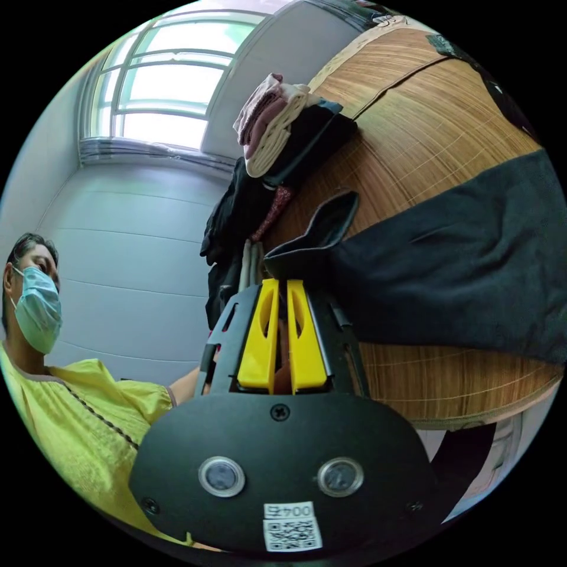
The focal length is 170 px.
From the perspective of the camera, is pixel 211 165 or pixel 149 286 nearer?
pixel 149 286

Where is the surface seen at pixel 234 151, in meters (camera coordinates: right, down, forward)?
(-0.631, -1.675, 1.573)

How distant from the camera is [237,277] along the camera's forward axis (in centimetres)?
69.3

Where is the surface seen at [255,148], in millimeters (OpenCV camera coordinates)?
(-85, -393, 366)

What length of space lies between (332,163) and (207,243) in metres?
0.699

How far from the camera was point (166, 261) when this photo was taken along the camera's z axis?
1.282 metres

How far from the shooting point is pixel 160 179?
1439 millimetres

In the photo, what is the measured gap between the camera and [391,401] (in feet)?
0.729

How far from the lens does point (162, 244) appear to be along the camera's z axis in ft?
4.258

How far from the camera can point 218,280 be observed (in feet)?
2.596

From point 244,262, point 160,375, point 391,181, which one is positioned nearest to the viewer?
point 391,181

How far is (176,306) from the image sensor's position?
122.7 cm

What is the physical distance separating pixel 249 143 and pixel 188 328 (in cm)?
135.8

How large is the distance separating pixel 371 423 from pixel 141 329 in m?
1.566

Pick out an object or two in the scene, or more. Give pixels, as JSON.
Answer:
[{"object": "window", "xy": [162, 88]}]

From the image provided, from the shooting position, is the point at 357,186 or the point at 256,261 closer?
the point at 357,186

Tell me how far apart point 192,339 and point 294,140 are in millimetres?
1455

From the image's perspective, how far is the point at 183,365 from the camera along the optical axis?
111.5cm
